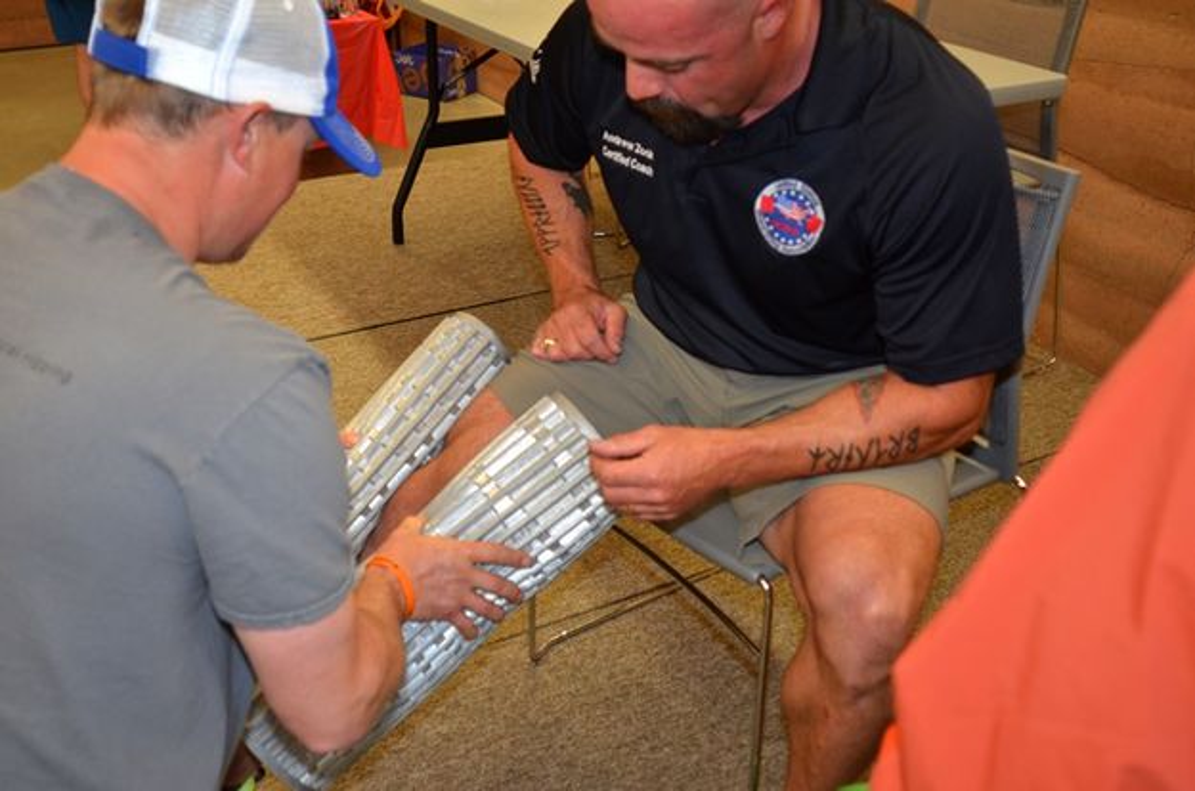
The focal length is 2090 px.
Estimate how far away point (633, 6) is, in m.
2.13
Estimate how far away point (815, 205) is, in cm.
221.2
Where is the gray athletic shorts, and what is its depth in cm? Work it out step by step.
Pixel: (708, 404)
Opposite edges: (521, 354), (949, 491)
Size in the image = √((949 − 521)² + (491 − 354)²) = 449 px
True size ≈ 52.0 cm
Depth = focal length × true size ÷ size in the image = 2090 × 52.0 ÷ 449 = 242.0 cm
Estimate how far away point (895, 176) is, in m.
2.16
